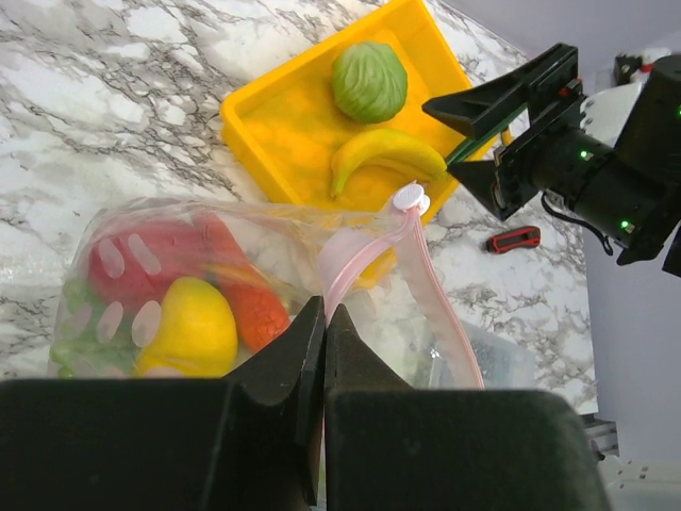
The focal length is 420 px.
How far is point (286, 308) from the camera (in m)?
0.294
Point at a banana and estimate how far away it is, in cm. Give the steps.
Pixel: (388, 148)
Opposite edges: (331, 167), (434, 149)
Size in the image = √((434 − 331)² + (167 − 149)²) = 105 px
True size ≈ 13.2 cm
Depth = focal length × true size / size in the image = 420 × 13.2 / 105 = 52.8 cm
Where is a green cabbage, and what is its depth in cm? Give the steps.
Pixel: (369, 73)
Opposite edges: (369, 42), (369, 122)
Size in the image = 122 − 42 = 80 px
True size ≈ 9.3 cm
Depth = focal length × true size / size in the image = 420 × 9.3 / 80 = 48.8 cm
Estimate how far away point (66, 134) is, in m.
0.375
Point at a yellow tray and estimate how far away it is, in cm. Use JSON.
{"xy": [284, 128], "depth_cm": 50.0}
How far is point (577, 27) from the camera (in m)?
0.788
